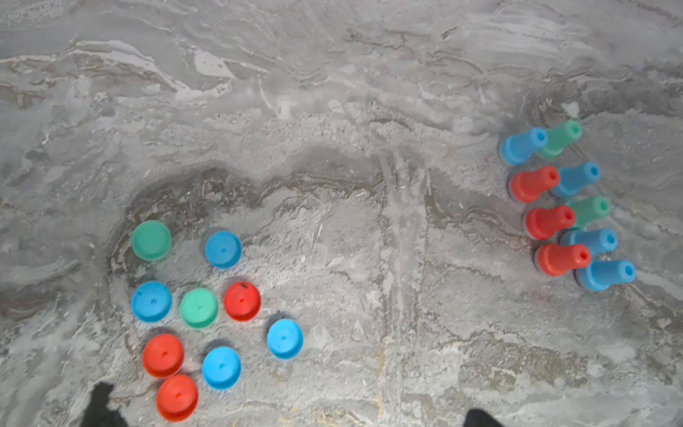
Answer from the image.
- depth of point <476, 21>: 38.5 cm
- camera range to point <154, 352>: 21.6 cm
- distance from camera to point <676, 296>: 37.0 cm
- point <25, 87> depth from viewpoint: 23.4 cm
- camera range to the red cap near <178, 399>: 21.3 cm
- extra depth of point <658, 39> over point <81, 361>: 25.7 cm
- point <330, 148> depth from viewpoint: 29.8 cm
